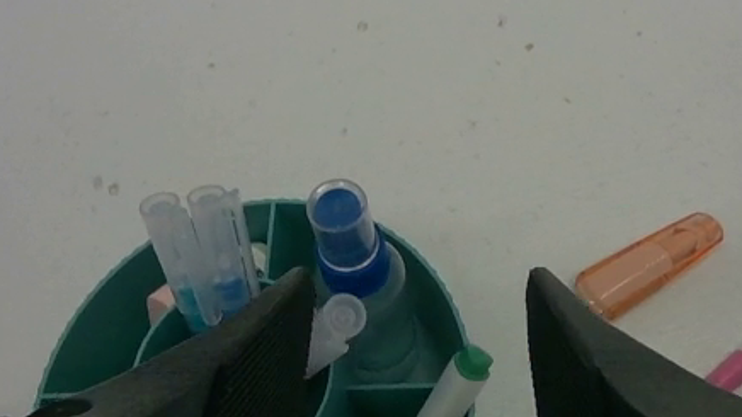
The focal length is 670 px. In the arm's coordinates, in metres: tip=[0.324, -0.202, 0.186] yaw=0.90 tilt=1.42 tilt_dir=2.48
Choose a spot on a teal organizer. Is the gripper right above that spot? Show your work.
Teal organizer: at (108, 339)
Where the gripper would land: (430, 412)
Offset right in the picture ≈ -0.125 m
Offset up in the picture ≈ 0.036 m
Picture right, in the arm's axes = (cos(yaw), sin(yaw)) = (cos(0.90), sin(0.90)) = (0.622, 0.783)
Picture up, in the arm's axes = (-sin(yaw), cos(yaw)) = (-0.783, 0.622)
Move = offset right * picture right + offset up * picture up = -0.125 * (0.622, 0.783) + 0.036 * (-0.783, 0.622) = (-0.106, -0.075) m
Goal = tip + move = (0.324, -0.202) + (-0.106, -0.075) = (0.218, -0.277) m
Length of the move = sqrt((-0.106)^2 + (-0.075)^2) = 0.130 m
Lined up (within 0.02 m)? 0.130 >= 0.02, so no
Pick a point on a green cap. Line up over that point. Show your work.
Green cap: at (475, 361)
Where the gripper would land: (430, 412)
Offset right in the picture ≈ 0.014 m
Offset up in the picture ≈ 0.013 m
Picture right, in the arm's axes = (cos(yaw), sin(yaw)) = (cos(0.90), sin(0.90)) = (0.622, 0.783)
Picture up, in the arm's axes = (-sin(yaw), cos(yaw)) = (-0.783, 0.622)
Move = offset right * picture right + offset up * picture up = 0.014 * (0.622, 0.783) + 0.013 * (-0.783, 0.622) = (-0.001, 0.019) m
Goal = tip + move = (0.324, -0.202) + (-0.001, 0.019) = (0.323, -0.183) m
Length of the move = sqrt((-0.001)^2 + 0.019^2) = 0.019 m
Lined up already (within 0.02 m)? 0.019 < 0.02, so yes
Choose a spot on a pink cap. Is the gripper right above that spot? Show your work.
Pink cap: at (739, 366)
Where the gripper would land: (430, 412)
Offset right in the picture ≈ 0.138 m
Offset up in the picture ≈ 0.045 m
Picture right, in the arm's axes = (cos(yaw), sin(yaw)) = (cos(0.90), sin(0.90)) = (0.622, 0.783)
Picture up, in the arm's axes = (-sin(yaw), cos(yaw)) = (-0.783, 0.622)
Move = offset right * picture right + offset up * picture up = 0.138 * (0.622, 0.783) + 0.045 * (-0.783, 0.622) = (0.051, 0.136) m
Goal = tip + move = (0.324, -0.202) + (0.051, 0.136) = (0.375, -0.066) m
Length of the move = sqrt(0.051^2 + 0.136^2) = 0.145 m
Lined up (within 0.02 m)? 0.145 >= 0.02, so no
